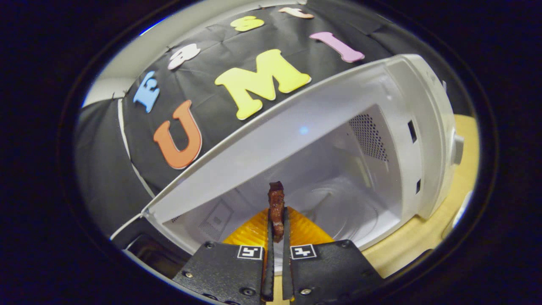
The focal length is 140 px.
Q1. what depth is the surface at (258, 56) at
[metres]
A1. 0.459

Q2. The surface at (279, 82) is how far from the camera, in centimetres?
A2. 47.1

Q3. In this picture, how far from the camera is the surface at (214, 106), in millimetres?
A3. 494

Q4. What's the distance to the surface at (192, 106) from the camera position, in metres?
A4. 0.489

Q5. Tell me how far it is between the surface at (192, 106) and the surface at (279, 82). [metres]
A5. 0.393

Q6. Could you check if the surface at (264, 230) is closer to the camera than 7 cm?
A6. no

